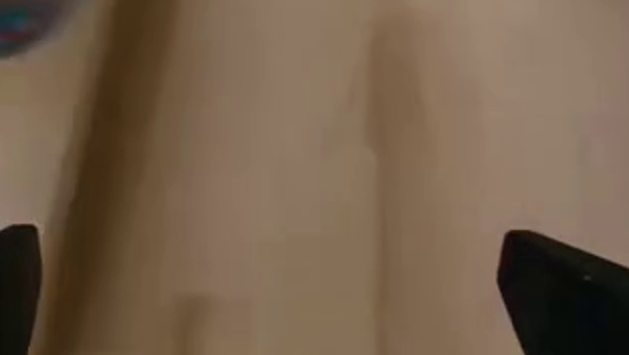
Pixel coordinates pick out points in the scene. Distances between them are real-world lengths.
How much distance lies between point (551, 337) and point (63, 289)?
23.2 cm

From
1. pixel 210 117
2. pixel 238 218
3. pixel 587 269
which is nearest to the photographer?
pixel 587 269

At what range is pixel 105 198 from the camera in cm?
30.0

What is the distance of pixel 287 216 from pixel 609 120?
130mm

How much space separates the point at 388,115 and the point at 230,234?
3.33 inches

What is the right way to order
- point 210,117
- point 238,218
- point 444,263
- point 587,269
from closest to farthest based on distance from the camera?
1. point 587,269
2. point 444,263
3. point 238,218
4. point 210,117

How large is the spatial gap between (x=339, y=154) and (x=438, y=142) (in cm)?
4.1

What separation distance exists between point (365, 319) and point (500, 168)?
7.9 cm

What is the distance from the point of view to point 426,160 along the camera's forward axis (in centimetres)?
27.3

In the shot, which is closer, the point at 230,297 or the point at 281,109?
the point at 230,297

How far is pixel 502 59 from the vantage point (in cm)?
28.9

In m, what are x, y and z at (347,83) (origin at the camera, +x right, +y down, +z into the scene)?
(0.014, -0.043, 0.302)

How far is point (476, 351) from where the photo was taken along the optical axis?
233 millimetres

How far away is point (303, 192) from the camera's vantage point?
278mm

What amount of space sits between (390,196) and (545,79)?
8.1cm

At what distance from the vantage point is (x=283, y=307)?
0.255m

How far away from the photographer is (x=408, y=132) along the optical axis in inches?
11.09

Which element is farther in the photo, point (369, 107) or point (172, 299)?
point (369, 107)

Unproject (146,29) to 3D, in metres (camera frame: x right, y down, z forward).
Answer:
(-0.093, -0.082, 0.351)

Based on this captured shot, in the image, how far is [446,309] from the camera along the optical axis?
9.52 inches

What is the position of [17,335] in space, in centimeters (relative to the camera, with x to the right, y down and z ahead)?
(-4.3, 2.3, 9.1)

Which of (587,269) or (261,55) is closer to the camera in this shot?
(587,269)

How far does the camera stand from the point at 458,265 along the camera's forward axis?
249 mm
